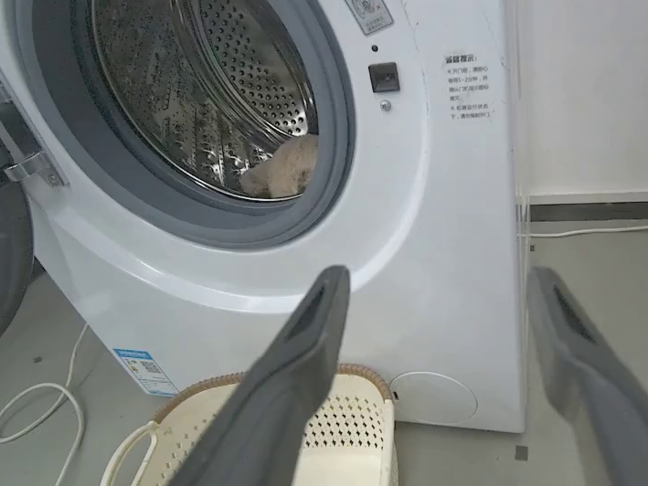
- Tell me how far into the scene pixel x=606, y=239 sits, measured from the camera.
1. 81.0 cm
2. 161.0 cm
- 1.
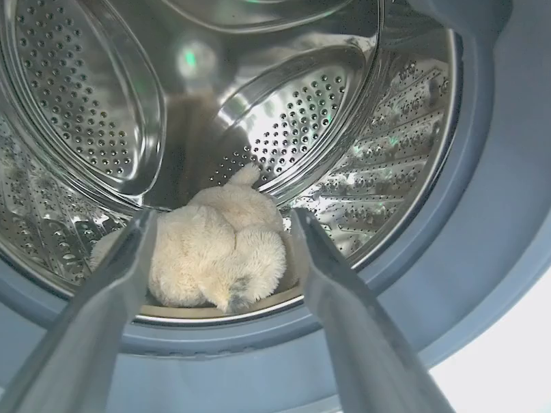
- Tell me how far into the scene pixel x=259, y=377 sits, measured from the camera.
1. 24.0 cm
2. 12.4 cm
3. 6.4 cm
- 1.
